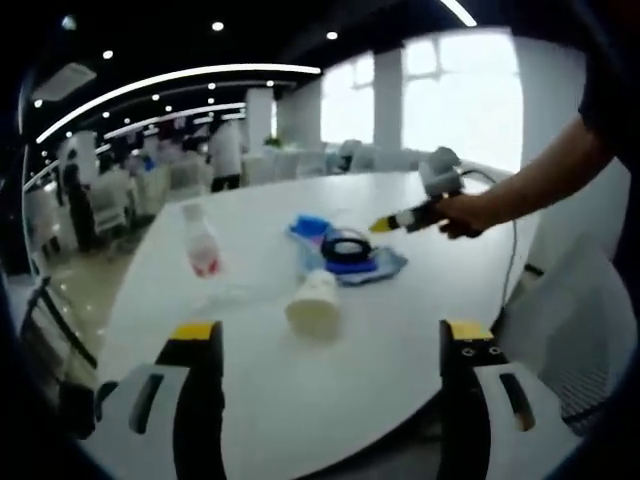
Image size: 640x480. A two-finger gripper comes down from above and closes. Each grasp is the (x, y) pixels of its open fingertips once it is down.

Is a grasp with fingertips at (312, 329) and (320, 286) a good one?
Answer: No

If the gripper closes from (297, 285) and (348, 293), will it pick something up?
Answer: Yes

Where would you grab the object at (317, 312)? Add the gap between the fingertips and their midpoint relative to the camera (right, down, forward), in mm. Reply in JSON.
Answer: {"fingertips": [[289, 294], [349, 299]], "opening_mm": 90, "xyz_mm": [-14, 92, 306]}

